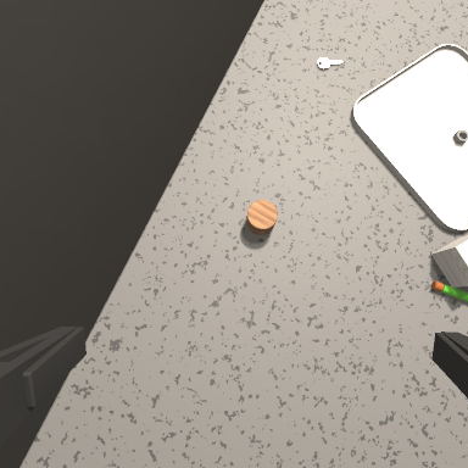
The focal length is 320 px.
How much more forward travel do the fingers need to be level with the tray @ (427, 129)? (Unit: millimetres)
About 369 millimetres
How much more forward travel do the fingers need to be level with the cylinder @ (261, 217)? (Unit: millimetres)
About 271 millimetres
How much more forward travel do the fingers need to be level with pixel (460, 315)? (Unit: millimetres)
About 272 millimetres
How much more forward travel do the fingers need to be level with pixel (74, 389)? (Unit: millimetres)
About 211 millimetres
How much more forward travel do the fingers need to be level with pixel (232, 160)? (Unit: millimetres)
About 331 millimetres
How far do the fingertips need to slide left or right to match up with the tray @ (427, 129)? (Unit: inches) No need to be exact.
9 inches to the right
